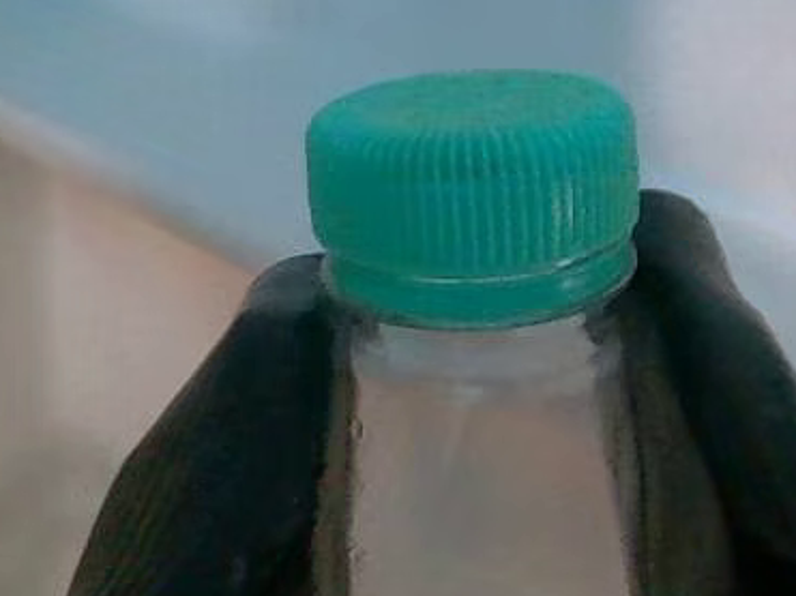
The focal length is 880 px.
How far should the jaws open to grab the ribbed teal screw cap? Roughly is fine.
0.03 metres
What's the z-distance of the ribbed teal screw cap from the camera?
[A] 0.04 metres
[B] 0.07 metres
[B]
